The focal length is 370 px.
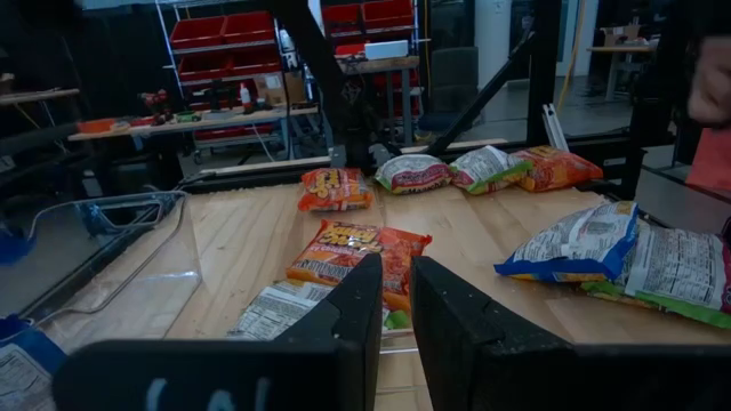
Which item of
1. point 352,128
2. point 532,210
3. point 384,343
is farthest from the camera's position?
point 352,128

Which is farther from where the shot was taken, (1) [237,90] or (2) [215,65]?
(2) [215,65]

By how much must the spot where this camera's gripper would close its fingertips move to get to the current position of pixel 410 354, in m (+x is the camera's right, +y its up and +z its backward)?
(0.026, -0.106, -0.206)

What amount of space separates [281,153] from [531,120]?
118.25 inches

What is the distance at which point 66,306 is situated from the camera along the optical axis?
1.398ft

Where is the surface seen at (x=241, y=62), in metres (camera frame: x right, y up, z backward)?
(-1.401, 1.627, -4.074)

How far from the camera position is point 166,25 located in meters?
3.810

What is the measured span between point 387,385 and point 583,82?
19.557ft

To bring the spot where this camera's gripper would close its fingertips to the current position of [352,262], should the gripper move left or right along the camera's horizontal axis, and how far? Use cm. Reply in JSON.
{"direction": "left", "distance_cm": 2.7}

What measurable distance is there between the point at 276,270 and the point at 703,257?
1.431 feet

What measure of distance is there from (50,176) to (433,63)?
396.2 cm

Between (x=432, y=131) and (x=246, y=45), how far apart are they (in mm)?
2191

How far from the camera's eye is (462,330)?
0.066 metres

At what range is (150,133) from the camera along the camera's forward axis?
9.702 feet

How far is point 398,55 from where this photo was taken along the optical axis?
3.071 meters

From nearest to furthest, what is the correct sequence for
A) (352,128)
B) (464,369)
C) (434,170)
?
(464,369) < (434,170) < (352,128)

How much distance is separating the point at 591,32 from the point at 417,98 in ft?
9.453

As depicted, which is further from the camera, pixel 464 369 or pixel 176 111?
pixel 176 111

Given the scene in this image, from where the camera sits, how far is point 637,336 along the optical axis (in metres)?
0.308

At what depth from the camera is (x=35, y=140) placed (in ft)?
10.914

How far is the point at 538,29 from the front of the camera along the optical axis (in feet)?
2.252

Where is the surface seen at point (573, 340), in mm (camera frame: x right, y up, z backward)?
(175, -112, -311)

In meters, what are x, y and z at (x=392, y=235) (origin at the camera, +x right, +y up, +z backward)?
(0.028, -0.031, -0.433)

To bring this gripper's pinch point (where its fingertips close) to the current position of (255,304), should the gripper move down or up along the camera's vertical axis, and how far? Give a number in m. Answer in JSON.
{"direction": "down", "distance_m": 0.069}

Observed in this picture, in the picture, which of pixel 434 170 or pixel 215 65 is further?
pixel 215 65

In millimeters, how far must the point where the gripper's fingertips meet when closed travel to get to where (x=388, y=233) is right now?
328

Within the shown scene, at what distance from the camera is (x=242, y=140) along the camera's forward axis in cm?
343.1
